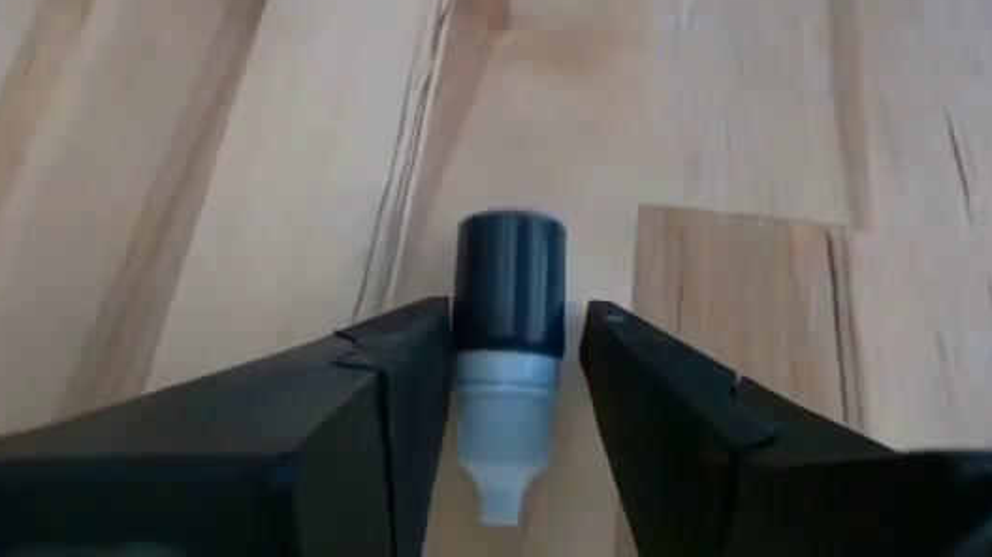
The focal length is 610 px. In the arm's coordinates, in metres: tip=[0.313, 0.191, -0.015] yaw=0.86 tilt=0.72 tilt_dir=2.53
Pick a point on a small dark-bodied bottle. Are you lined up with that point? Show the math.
Small dark-bodied bottle: pixel (511, 286)
Spot straight below the gripper: (527, 325)
Gap right in the image: about -0.002 m
Gap up in the image: about 0.002 m
Image right, in the arm's axes = (cos(yaw), sin(yaw)) = (cos(0.86), sin(0.86)) = (0.652, 0.758)
Image up, in the arm's axes = (-sin(yaw), cos(yaw)) = (-0.758, 0.652)
Move = gap right * image right + gap up * image up = -0.002 * (0.652, 0.758) + 0.002 * (-0.758, 0.652) = (-0.003, 0.000) m
Target = tip + move = (0.313, 0.191) + (-0.003, 0.000) = (0.310, 0.191) m
Distance to move = sqrt((-0.003)^2 + 0.000^2) = 0.003 m
Lined up (within 0.02 m)? 0.003 < 0.02, so yes
